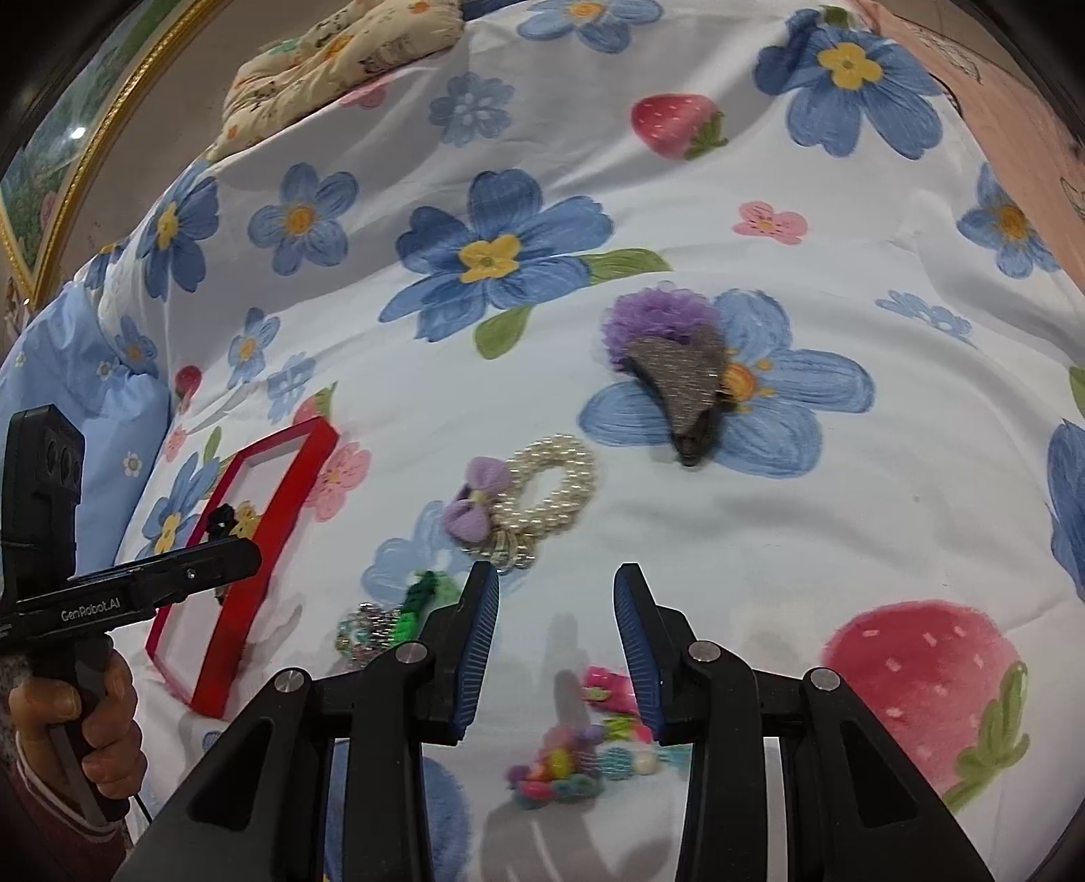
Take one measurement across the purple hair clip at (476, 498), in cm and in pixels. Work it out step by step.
Real span ≈ 4.9 cm
Edges: (459, 538), (493, 459)
Span in the image = √((493 − 459)² + (538 − 459)²) = 86 px
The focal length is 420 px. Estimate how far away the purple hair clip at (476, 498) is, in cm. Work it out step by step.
Depth = focal length × real span ÷ span in the image = 420 × 4.9 ÷ 86 = 23.9 cm
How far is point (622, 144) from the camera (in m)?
0.387
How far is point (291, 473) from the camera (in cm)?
31.1
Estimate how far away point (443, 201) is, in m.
0.443
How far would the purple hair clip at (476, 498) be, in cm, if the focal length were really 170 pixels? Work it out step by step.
Depth = focal length × real span ÷ span in the image = 170 × 4.9 ÷ 86 = 9.7 cm
